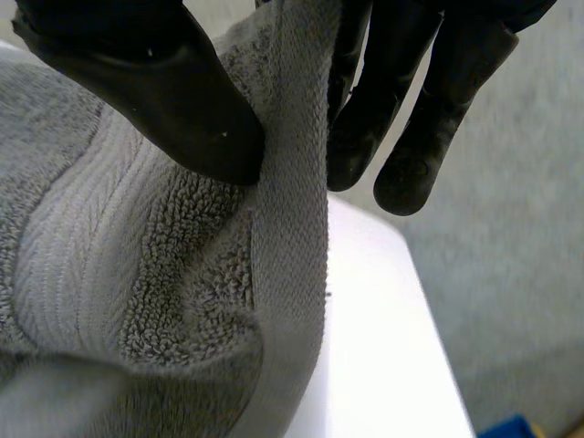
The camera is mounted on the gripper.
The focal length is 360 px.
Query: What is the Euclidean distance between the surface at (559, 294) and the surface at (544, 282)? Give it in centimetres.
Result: Around 3.9 cm, point to point.
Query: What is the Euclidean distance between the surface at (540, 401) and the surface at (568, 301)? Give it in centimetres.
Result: Around 25.6 cm, point to point.
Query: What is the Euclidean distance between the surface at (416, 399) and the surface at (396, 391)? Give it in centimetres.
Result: Around 2.0 cm, point to point.
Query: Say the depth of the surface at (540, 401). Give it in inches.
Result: Estimated at 29.7 in.
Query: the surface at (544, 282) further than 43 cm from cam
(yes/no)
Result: Yes
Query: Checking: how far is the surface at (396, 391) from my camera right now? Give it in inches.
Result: I'd estimate 11.2 in.
